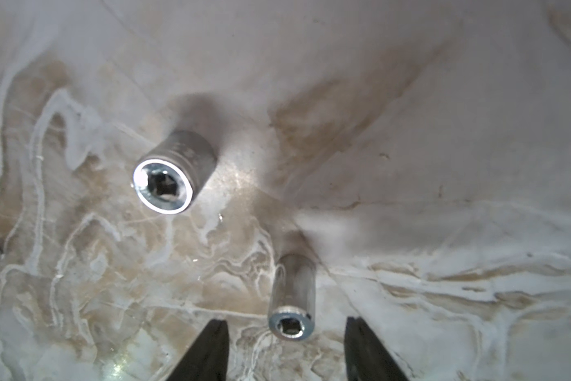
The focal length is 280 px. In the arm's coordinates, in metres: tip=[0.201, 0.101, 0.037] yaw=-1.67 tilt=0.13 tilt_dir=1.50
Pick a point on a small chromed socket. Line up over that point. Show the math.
Small chromed socket: at (291, 298)
Going straight down, the gripper lands at: (291, 320)
Error right in the image ≈ -0.001 m
Error up in the image ≈ 0.006 m
Image right, in the arm's axes = (cos(yaw), sin(yaw)) = (cos(-1.67), sin(-1.67)) = (-0.099, -0.995)
Image up, in the arm's axes = (-sin(yaw), cos(yaw)) = (0.995, -0.099)
Move = error right · image right + error up · image up = -0.001 · (-0.099, -0.995) + 0.006 · (0.995, -0.099) = (0.006, 0.000) m
Target = tip + move = (0.201, 0.101) + (0.006, 0.000) = (0.207, 0.101) m
Distance to move = √(0.006² + 0.000²) = 0.006 m
Lined up before moving (within 0.02 m)? 0.006 < 0.02, so yes
